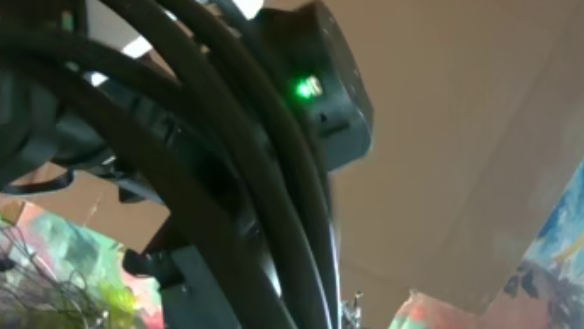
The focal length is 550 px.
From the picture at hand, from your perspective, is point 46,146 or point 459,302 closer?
point 46,146

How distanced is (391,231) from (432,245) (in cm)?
7.4

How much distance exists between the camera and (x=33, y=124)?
0.142m

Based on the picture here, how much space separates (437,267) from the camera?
3.048 feet

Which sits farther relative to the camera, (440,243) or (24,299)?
(24,299)

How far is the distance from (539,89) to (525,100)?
0.092 feet

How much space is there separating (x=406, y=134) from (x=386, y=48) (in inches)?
5.66

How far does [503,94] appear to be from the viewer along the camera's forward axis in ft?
2.844

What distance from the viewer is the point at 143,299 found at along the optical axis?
246.6cm

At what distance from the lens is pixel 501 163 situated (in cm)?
88.7

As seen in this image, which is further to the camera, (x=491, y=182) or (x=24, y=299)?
(x=24, y=299)

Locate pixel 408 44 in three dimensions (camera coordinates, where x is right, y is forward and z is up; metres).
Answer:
(0.186, 0.865, 0.191)

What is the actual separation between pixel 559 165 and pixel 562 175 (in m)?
0.018

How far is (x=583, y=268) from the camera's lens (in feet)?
7.974

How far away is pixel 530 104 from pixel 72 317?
2233mm

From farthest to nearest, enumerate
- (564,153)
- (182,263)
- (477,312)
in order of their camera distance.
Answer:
(477,312) > (564,153) > (182,263)

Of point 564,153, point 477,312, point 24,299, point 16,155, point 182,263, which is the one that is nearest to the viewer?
point 16,155

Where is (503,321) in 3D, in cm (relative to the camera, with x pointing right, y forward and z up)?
(98.6, 250.1, -73.0)

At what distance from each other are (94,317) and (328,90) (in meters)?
2.514

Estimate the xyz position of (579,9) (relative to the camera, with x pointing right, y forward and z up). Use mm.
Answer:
(452, 829, 244)

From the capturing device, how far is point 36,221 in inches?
95.08

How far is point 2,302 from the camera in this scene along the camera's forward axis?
8.160 feet

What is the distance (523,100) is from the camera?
0.865m
